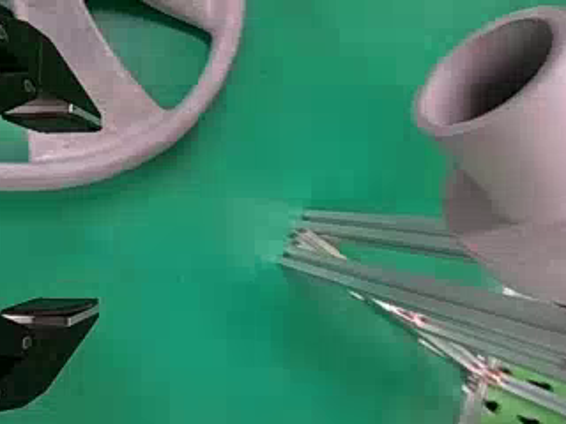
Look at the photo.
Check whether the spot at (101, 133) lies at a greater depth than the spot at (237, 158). no
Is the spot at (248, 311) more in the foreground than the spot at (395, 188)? yes
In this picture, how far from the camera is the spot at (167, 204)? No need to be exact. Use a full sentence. The spot at (167, 204) appears at a camera distance of 31 centimeters.
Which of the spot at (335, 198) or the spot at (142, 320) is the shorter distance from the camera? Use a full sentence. Out of the spot at (335, 198) and the spot at (142, 320), closest to the camera is the spot at (142, 320).
